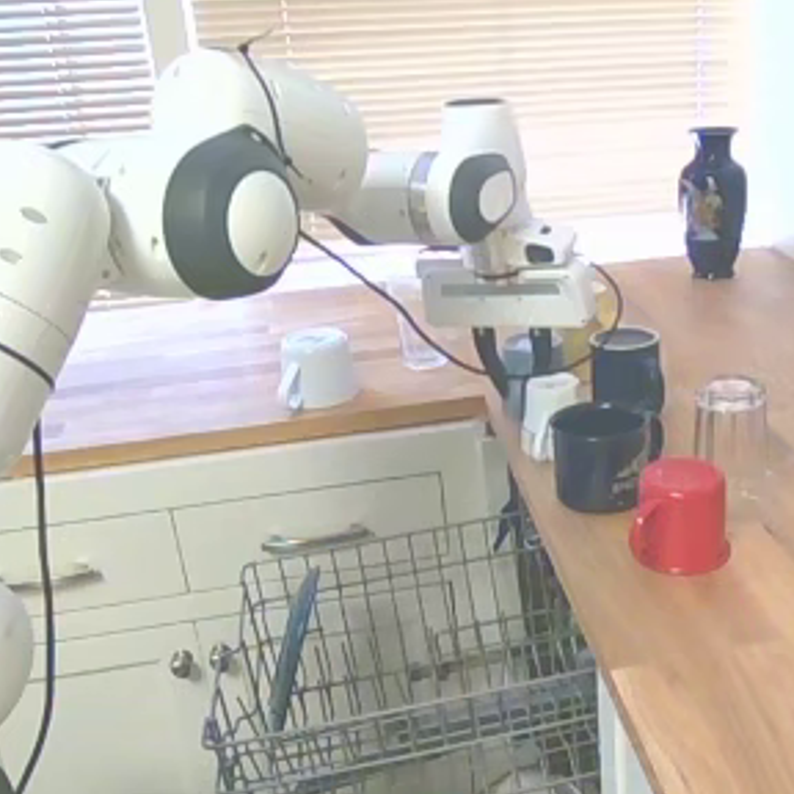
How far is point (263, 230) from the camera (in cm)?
69.0
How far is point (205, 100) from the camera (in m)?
0.747
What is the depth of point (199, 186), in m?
0.669
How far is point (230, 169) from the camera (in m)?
0.677
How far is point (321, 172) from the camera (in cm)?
83.1
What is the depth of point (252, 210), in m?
0.683
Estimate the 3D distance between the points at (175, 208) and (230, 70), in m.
0.140
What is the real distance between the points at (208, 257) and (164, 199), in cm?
4.5
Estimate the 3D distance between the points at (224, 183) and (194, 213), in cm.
2.7
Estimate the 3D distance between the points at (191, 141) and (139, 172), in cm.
4.0
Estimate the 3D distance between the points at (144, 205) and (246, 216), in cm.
6.5
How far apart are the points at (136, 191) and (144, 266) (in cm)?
4.7
